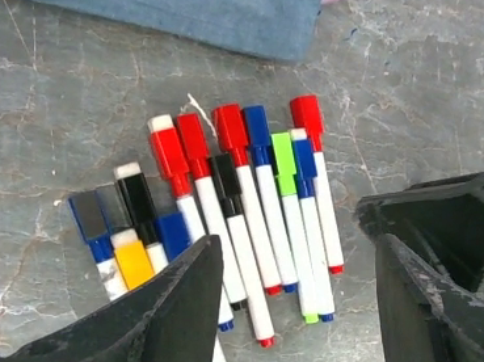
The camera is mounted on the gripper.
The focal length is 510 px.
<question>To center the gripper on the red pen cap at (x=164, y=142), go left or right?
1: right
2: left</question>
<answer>2: left</answer>
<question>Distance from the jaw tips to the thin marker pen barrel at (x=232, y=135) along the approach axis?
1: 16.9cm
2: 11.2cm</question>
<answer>2: 11.2cm</answer>
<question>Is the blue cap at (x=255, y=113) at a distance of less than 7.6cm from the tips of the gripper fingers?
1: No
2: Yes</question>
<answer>1: No</answer>
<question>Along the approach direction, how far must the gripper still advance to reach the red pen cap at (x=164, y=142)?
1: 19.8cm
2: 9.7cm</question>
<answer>2: 9.7cm</answer>
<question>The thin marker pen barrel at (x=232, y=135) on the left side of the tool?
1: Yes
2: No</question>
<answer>1: Yes</answer>
